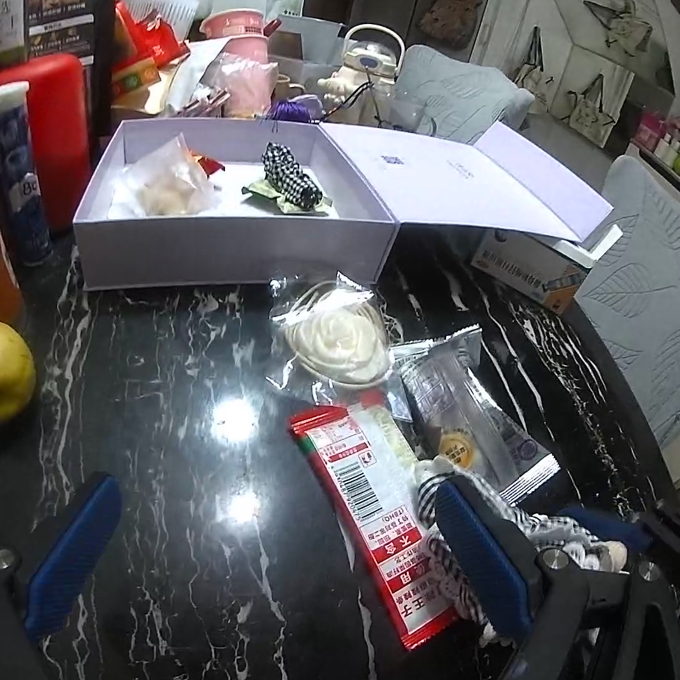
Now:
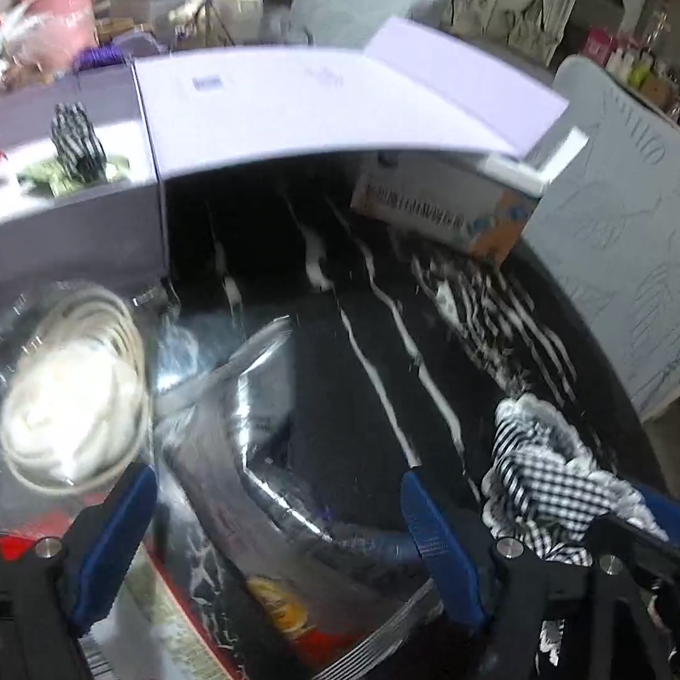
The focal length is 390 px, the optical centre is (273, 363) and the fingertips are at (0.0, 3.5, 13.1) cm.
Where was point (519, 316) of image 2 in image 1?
[572, 347]
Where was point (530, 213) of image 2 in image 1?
[582, 280]
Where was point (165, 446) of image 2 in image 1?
[402, 374]
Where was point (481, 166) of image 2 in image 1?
[555, 245]
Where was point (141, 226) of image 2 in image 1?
[370, 249]
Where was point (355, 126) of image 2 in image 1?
[483, 211]
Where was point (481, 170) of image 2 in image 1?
[555, 248]
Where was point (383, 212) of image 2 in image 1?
[492, 270]
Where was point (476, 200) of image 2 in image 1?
[550, 268]
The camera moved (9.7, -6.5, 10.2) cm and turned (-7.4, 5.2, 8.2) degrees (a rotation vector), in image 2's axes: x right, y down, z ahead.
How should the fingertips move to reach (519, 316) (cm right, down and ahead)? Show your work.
In image 1: (572, 347)
Lens distortion: too large to triangulate
Depth ≈ 21.9 cm
Right of the camera ≈ 16.2 cm
Down from the camera ≈ -3.1 cm
Offset = (right, down, depth) − fingertips = (16.2, -3.1, 21.9) − (0.0, 3.5, 13.1) = (16.2, -6.6, 8.8) cm
Is that point where the fingertips would close? no
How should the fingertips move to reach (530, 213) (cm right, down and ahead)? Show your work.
In image 1: (582, 280)
Lens distortion: too large to triangulate
Depth ≈ 19.9 cm
Right of the camera ≈ 16.6 cm
Down from the camera ≈ -9.8 cm
Offset = (right, down, depth) − fingertips = (16.6, -9.8, 19.9) − (0.0, 3.5, 13.1) = (16.6, -13.3, 6.8) cm
Is that point where the fingertips would close? no
